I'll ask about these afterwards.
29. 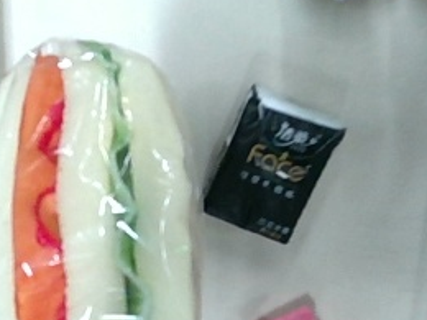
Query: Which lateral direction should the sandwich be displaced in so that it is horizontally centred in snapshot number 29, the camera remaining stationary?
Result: right
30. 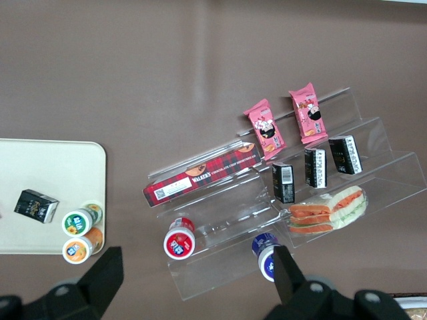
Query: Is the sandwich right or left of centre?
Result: right
